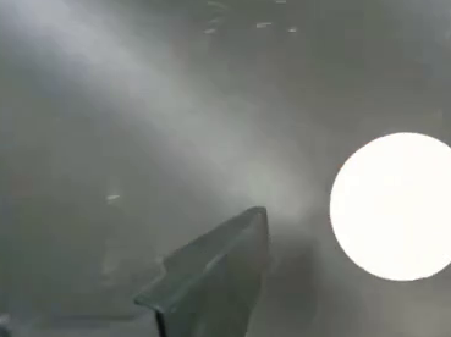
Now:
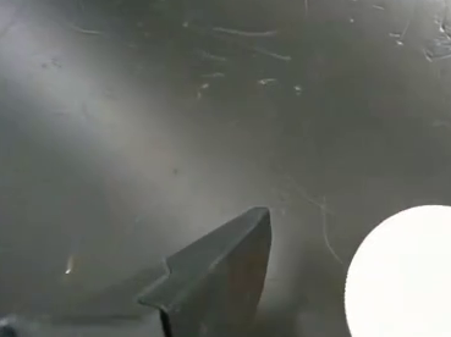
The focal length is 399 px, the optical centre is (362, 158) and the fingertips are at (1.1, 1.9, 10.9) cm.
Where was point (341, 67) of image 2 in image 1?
[333, 8]
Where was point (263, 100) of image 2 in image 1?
[263, 44]
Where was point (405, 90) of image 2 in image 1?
[392, 28]
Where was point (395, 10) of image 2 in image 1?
out of view
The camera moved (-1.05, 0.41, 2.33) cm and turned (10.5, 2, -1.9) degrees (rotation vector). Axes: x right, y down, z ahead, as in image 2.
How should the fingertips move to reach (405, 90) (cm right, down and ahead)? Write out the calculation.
Match in image 1: (392, 28)
Lens distortion: small
Without the rotation = (392, 28) rotated by (-10.5, -2, 1.9) degrees = (380, 106)
Shift in x = 380 − 405 = -25 px
Pixels from centre = 380 − 362 = 18 px
Depth = (focal length × move right − pixels from centre × move ahead) ÷ shift = (399 × (-1.05) − 18 × 2.33) ÷ (-25) = (-418.95 − 41.94) ÷ (-25) = -460.89 ÷ (-25) = 18.4 cm
Right of the camera = (x − centre x) × depth ÷ focal length = (405 − 362) × 18.4 ÷ 399 = 2.0 cm
Down from the camera = (y − centre y) × depth ÷ focal length = (90 − 158) × 18.4 ÷ 399 = -3.1 cm
Offset = (right, down, depth) − fingertips = (2.0, -3.1, 18.4) − (1.1, 1.9, 10.9) = (0.9, -5.0, 7.5) cm
Between the fingers? no
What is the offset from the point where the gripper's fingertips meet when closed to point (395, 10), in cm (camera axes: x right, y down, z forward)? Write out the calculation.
Match in image 1: out of view, so can't triangulate
Depth ≈ 19.5 cm
Right of the camera = (x − centre x) × depth ÷ focal length = (395 − 362) × 19.5 ÷ 399 = 1.6 cm
Down from the camera = (y − centre y) × depth ÷ focal length = (10 − 158) × 19.5 ÷ 399 = -7.2 cm
Offset = (right, down, depth) − fingertips = (1.6, -7.2, 19.5) − (1.1, 1.9, 10.9) = (0.5, -9.1, 8.6) cm
Between the fingers? no
